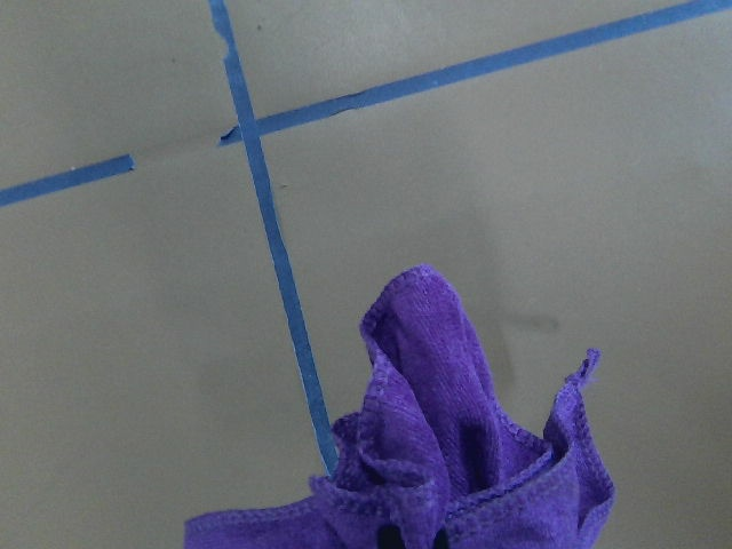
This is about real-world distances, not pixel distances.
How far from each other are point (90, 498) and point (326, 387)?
0.15 metres

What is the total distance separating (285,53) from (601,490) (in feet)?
0.91

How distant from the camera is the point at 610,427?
30.5cm

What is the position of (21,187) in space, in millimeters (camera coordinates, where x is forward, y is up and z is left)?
(317, 52, 208)

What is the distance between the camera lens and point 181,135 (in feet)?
1.03

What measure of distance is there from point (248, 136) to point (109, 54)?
9.9 centimetres

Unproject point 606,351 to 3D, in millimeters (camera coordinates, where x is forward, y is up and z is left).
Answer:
(306, -46, -138)

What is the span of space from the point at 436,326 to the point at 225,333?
16.6 cm

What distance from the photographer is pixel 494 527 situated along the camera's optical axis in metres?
0.15

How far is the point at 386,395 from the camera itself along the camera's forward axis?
16.9 cm

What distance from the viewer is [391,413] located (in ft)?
0.54

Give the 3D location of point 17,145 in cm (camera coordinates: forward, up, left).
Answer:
(31.7, 7.7, 21.1)

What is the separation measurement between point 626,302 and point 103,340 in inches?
12.09

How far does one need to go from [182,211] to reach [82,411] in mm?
132

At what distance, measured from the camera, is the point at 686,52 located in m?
0.31

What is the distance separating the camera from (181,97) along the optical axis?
315 mm

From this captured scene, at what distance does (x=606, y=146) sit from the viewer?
1.012 ft

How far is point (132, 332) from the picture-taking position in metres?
0.31
